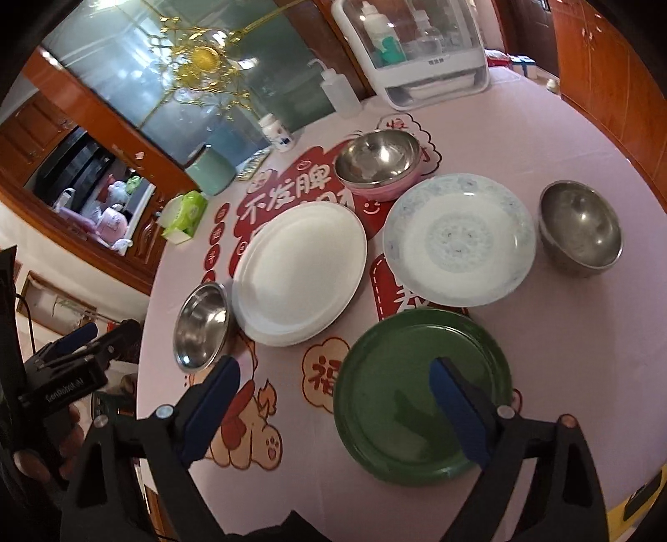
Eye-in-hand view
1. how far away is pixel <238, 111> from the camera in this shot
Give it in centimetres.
54.3 centimetres.
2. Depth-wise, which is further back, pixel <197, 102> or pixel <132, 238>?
Pixel <132, 238>.
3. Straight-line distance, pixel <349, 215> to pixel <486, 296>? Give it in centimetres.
20.8 centimetres.
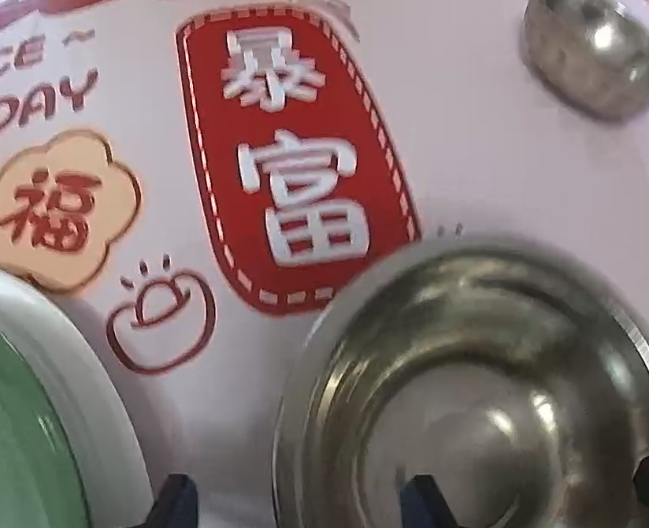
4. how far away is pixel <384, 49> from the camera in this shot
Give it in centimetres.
27.6 centimetres.
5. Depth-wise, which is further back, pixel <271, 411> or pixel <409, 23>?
Pixel <409, 23>.
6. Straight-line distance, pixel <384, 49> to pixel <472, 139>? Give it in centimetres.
8.0 centimetres.
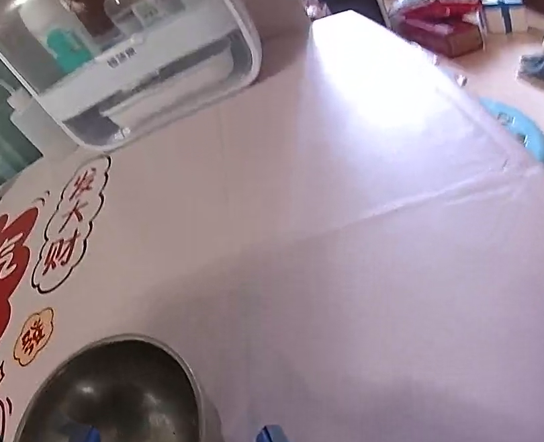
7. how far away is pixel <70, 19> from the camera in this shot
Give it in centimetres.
39.1 centimetres.
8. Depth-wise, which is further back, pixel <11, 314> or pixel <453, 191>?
Pixel <11, 314>.
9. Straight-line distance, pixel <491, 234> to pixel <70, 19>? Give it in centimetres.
45.0 centimetres.
